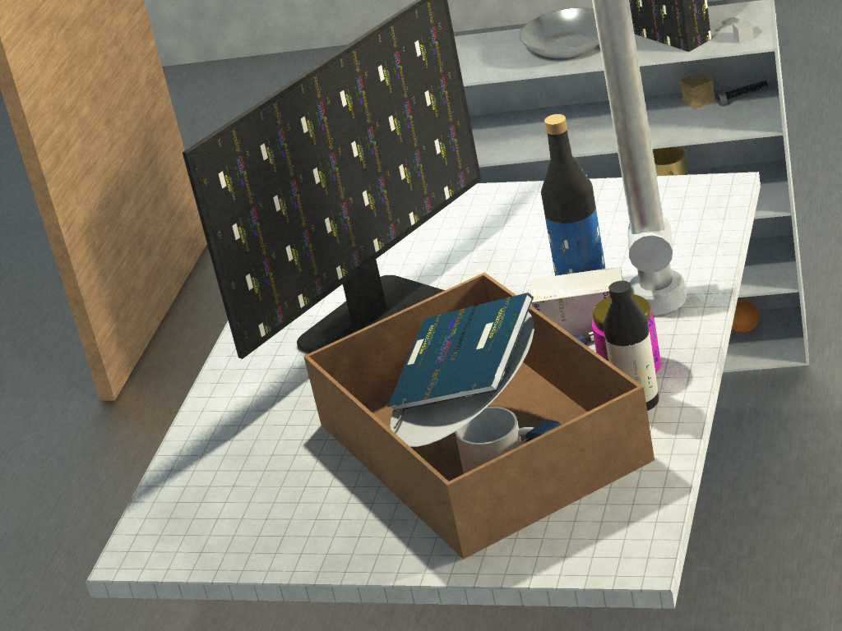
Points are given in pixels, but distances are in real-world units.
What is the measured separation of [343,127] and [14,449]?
161.4cm

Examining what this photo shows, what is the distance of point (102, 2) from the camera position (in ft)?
14.57

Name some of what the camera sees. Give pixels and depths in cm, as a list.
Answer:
- book (461,352): 284.4 cm
- bottle (569,207): 305.9 cm

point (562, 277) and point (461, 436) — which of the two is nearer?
point (461, 436)

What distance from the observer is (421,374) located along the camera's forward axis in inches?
113.78

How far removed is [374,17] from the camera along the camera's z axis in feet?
18.72

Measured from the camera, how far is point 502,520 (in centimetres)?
271.7

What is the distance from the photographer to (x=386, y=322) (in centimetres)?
299.9

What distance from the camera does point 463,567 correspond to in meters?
2.70

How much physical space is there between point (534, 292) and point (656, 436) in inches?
13.30

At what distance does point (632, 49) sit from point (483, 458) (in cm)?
60.0

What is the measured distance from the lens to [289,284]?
3040mm

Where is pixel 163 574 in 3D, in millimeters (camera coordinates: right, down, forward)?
(-340, 342, 2795)

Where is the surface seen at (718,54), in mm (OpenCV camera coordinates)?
(530, -465, 3779)

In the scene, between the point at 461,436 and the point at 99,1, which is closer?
the point at 461,436

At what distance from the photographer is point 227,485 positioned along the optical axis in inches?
115.72

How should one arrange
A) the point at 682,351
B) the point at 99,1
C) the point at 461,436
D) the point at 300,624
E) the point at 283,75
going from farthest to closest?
1. the point at 283,75
2. the point at 99,1
3. the point at 300,624
4. the point at 682,351
5. the point at 461,436

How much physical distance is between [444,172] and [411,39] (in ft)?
0.77
